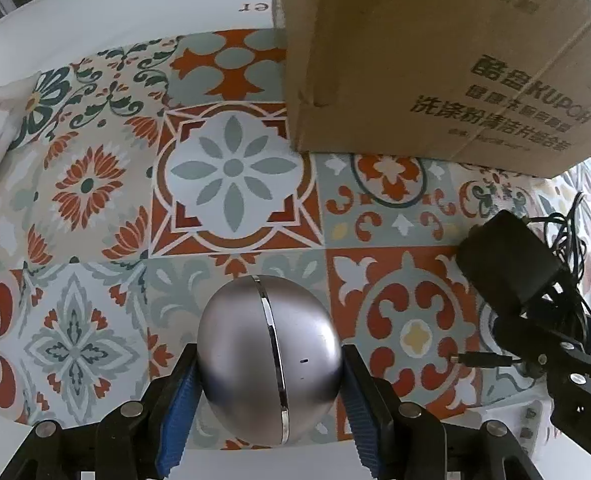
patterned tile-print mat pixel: x=234, y=174
